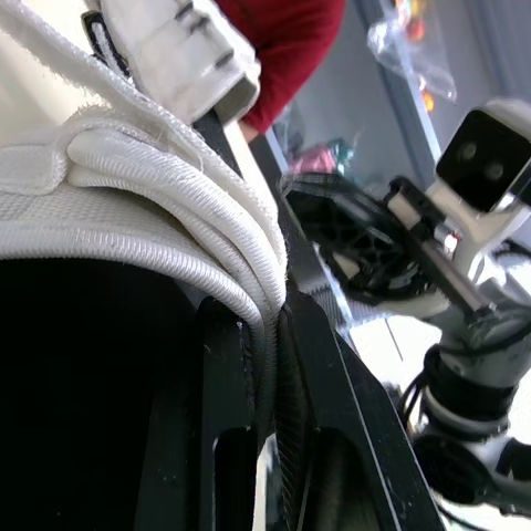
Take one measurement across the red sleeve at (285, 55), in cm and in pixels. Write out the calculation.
True span ≈ 10.7 cm
Edges: (268, 41), (310, 74)
Apparent span = √((310 - 268)² + (74 - 41)²) = 53 px
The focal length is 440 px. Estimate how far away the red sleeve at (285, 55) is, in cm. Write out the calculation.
Distance = focal length × true span / apparent span = 440 × 10.7 / 53 = 88.8 cm
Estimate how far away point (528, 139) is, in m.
0.189
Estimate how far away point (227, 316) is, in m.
0.078
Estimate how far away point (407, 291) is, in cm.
22.3
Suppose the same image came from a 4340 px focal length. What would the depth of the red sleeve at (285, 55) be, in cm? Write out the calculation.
Distance = focal length × true span / apparent span = 4340 × 10.7 / 53 = 876.2 cm
